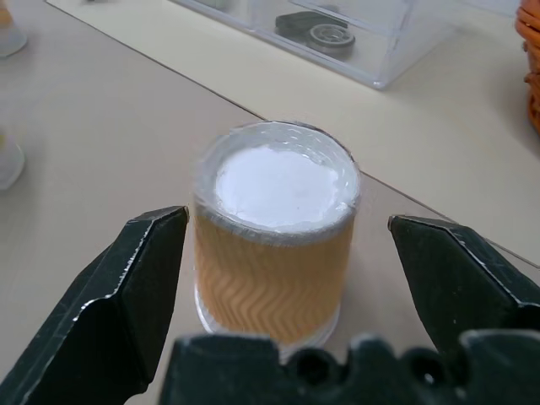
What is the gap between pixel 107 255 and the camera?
0.066 meters

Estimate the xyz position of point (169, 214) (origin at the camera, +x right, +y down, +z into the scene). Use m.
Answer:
(-0.027, 0.004, 0.092)

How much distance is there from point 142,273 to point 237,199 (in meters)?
0.038

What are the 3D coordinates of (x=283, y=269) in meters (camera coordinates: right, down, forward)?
(0.006, 0.022, 0.105)

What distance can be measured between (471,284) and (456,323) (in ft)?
0.034

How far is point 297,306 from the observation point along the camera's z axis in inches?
4.53

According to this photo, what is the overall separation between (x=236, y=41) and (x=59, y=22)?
0.205m

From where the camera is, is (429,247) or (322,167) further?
(322,167)

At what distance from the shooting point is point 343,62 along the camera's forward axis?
32.6cm

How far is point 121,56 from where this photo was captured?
334 mm

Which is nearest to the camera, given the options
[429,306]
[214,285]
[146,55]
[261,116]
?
[429,306]

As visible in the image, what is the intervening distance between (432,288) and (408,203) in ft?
0.485

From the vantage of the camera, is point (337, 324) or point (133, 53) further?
point (133, 53)

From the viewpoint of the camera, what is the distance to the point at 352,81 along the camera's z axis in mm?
331

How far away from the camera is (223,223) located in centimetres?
9.3

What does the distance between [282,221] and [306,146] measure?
0.137 ft

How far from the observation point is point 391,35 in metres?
0.282

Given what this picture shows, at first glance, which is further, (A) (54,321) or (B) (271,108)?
(B) (271,108)

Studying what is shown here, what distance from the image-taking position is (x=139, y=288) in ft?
0.210

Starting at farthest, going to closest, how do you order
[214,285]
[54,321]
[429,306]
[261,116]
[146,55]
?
[146,55]
[261,116]
[214,285]
[429,306]
[54,321]

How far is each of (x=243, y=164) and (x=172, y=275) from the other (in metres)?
0.047

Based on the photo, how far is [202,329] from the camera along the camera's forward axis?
0.488 ft

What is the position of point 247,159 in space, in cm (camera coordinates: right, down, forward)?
(-0.7, -1.5, 12.1)
